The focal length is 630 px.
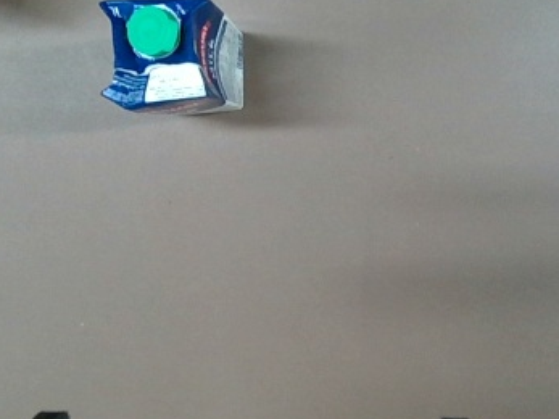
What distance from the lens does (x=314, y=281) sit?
62.0cm

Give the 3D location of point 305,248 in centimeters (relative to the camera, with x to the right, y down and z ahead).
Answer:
(2.6, 3.9, 61.5)

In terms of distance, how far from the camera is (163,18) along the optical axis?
0.389m

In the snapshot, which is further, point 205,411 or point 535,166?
point 205,411

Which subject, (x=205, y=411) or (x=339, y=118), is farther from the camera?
(x=205, y=411)

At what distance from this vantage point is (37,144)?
24.04 inches

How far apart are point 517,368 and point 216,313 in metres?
0.310

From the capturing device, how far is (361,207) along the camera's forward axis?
0.607 m

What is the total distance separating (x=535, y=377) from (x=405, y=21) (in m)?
0.378

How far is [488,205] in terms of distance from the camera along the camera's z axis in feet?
1.972

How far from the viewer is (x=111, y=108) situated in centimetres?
60.2

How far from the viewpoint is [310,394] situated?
0.638 m

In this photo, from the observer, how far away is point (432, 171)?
0.599 m

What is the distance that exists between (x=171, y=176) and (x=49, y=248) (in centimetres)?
14.5

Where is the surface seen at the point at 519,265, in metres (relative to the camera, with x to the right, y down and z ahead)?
(0.237, 0.055, 0.609)

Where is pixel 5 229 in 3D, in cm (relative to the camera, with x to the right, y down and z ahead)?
(-27.2, 2.0, 62.5)

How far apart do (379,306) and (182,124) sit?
0.862 feet

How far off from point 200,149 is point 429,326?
0.287 metres

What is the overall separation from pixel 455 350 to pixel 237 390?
0.225 meters

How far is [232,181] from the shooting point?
60.8 centimetres

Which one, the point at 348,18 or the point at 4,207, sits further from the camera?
the point at 4,207
